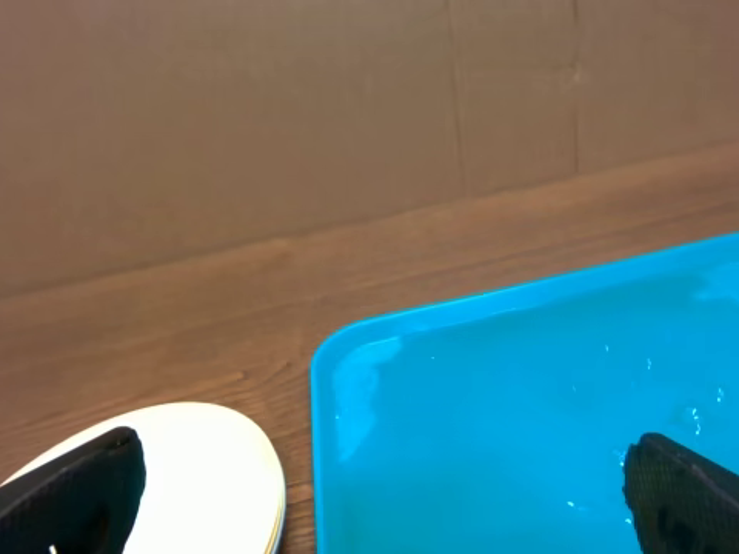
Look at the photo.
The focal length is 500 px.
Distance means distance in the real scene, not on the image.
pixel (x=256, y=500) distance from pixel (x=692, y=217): 45.4 centimetres
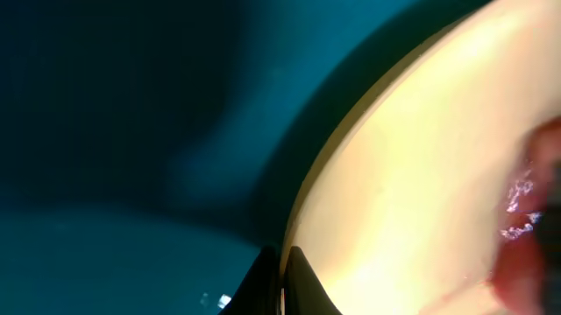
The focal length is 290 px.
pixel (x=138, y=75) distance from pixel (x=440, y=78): 8.4 centimetres
